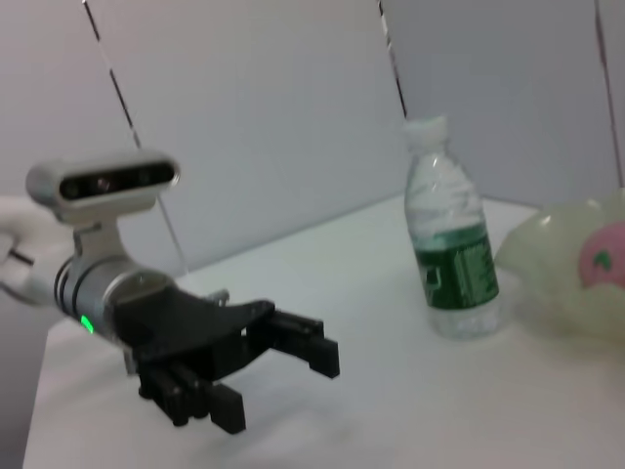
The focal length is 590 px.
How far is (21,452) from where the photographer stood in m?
0.847

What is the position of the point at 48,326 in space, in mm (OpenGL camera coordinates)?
(-373, -125, -824)

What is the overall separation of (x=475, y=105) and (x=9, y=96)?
1.942 feet

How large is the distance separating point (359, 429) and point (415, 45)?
1.975 ft

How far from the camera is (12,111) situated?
0.756m

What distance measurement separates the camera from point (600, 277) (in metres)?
0.467

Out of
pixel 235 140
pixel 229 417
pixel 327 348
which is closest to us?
pixel 229 417

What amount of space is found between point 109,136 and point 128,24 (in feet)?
0.482

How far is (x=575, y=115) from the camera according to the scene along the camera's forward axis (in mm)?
620

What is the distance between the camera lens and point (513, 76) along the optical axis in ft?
2.247

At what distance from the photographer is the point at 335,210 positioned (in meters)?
0.937

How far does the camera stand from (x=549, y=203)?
0.710 m

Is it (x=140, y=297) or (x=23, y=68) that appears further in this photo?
(x=23, y=68)

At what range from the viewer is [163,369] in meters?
0.325

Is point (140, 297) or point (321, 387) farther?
point (321, 387)

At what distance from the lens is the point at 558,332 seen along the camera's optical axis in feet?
1.493

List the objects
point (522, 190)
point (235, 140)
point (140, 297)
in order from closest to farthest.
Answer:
point (140, 297)
point (522, 190)
point (235, 140)

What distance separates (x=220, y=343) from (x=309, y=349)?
0.173 feet

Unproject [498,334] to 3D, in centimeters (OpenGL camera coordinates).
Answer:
(14.3, -7.9, -47.5)

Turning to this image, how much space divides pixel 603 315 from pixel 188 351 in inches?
10.84

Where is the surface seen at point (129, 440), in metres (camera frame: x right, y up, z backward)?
(-0.151, -0.162, -0.474)

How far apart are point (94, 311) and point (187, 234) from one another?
1.573 feet

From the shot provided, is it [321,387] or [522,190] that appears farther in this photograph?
[522,190]
